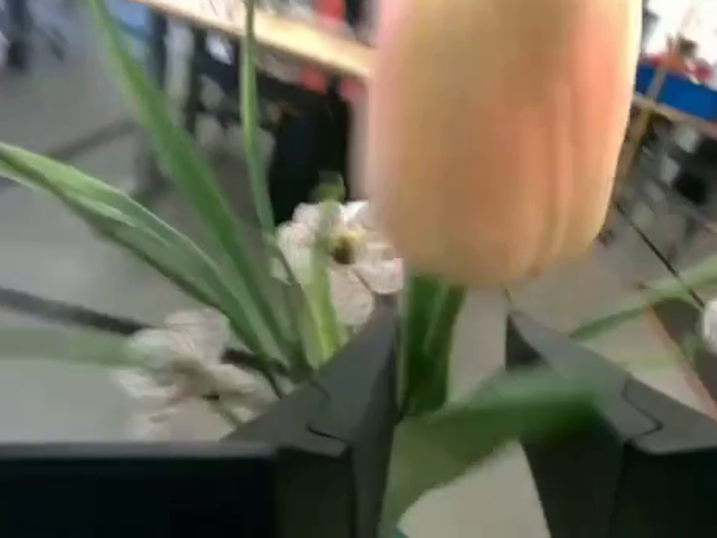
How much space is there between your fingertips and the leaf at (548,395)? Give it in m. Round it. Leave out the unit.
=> 0.03
